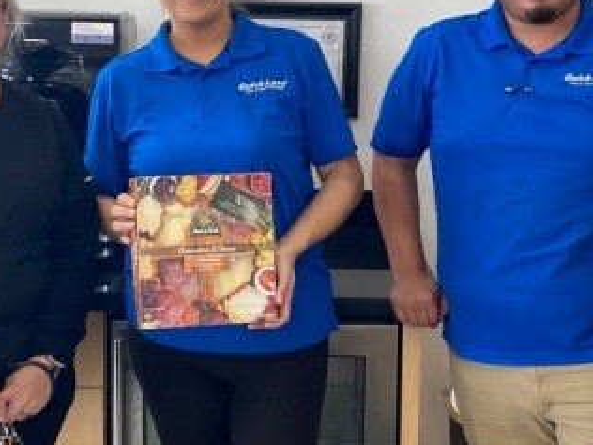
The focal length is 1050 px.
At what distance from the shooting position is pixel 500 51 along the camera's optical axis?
5.66 feet

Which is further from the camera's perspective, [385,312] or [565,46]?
[385,312]

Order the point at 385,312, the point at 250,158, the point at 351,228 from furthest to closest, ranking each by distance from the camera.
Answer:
1. the point at 351,228
2. the point at 385,312
3. the point at 250,158

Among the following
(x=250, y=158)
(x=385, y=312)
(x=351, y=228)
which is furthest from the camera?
(x=351, y=228)

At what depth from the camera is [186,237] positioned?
1.64 m

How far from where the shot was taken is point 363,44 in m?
2.57

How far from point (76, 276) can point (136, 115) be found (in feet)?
0.90

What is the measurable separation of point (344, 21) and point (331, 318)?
102cm

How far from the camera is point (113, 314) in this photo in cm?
203

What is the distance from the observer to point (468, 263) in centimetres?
176

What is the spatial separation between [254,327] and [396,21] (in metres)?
1.16

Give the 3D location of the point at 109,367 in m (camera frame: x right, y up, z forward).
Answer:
(-0.37, -0.29, 2.08)

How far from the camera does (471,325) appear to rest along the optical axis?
70.0 inches

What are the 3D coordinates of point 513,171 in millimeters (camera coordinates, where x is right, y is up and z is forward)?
(342, 81, 1688)

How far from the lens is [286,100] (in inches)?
65.4

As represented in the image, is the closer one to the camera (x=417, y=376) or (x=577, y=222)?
(x=577, y=222)

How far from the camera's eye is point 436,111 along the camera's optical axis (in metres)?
1.78

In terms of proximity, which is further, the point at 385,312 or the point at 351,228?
the point at 351,228

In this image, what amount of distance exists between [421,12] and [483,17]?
0.79 meters

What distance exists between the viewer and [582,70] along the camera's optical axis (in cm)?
168

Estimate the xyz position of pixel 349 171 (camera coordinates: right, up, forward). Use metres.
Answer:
(0.09, 0.08, 1.73)

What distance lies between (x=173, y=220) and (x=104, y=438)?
676 millimetres

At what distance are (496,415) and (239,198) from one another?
0.58 metres
